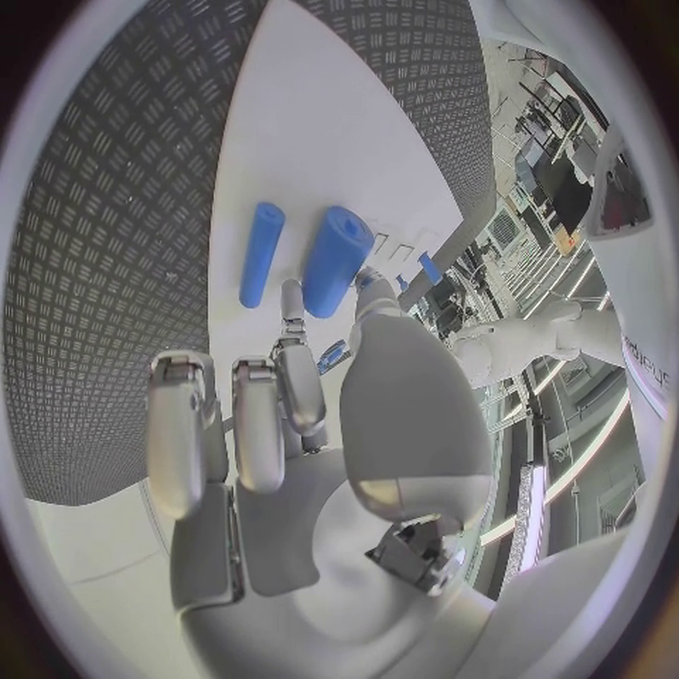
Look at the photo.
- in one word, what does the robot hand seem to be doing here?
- grasping
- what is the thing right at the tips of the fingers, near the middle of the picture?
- it's a thick blue cylinder with a round end.
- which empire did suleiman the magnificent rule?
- the ottoman empire
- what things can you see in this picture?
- there's a grey robot hand, several blue pieces, a white tabletop, a dark patterned surface and a cluttered room behind.
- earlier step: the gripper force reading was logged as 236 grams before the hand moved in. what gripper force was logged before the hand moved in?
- it was logged as 236 grams.
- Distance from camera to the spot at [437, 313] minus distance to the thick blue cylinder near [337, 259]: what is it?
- 149.0 centimeters
